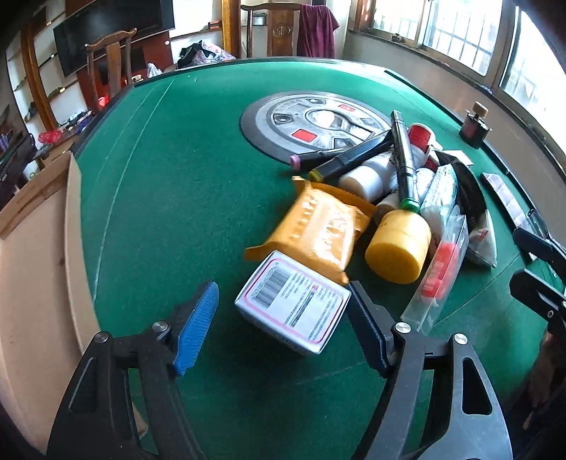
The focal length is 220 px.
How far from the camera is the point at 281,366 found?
0.11 metres

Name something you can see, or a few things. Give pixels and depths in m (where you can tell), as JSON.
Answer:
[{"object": "barcode label", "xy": [294, 305], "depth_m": 0.093}, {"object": "yellow cylinder", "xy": [398, 244], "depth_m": 0.113}, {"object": "round grey control hub", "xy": [315, 124], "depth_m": 0.251}, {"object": "orange packet", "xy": [318, 226], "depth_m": 0.126}, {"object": "open cardboard box", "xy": [32, 255]}]

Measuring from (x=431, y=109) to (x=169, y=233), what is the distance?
573 millimetres

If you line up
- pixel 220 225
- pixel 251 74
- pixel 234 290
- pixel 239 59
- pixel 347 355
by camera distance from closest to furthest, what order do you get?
pixel 347 355 < pixel 234 290 < pixel 220 225 < pixel 251 74 < pixel 239 59

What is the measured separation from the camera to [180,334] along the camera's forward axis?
67 mm

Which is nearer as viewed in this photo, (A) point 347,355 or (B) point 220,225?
(A) point 347,355

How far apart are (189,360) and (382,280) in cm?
12.9

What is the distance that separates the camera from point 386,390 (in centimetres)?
4.7

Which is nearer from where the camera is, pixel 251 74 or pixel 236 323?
pixel 236 323

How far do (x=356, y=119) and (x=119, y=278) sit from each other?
33.4 cm

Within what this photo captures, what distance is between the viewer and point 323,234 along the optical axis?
0.406 ft

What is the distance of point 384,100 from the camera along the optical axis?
34.1 centimetres

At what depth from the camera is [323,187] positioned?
0.523 feet

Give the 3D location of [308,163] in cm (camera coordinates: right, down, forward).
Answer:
(2.5, -6.1, 18.9)

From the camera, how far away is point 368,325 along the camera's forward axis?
0.262 ft

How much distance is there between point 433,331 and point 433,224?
0.253 ft

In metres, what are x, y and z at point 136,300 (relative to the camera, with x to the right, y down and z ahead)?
(-0.101, 0.049, 0.123)

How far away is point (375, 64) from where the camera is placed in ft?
4.10
